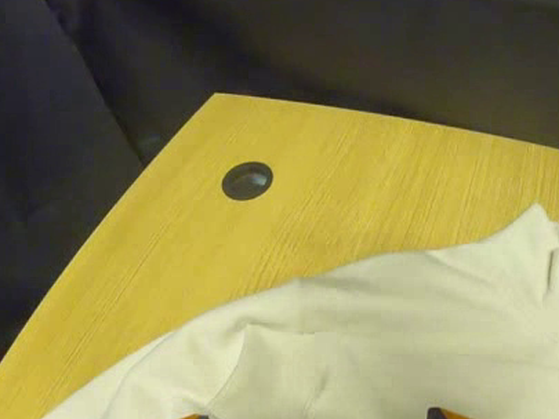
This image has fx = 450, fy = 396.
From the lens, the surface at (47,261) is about 80.4 cm away.
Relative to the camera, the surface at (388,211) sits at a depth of 39.4 cm.
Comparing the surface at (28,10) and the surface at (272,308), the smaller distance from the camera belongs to the surface at (272,308).
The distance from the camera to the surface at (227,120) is 53.7 cm.
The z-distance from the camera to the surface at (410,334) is 29.2 cm.
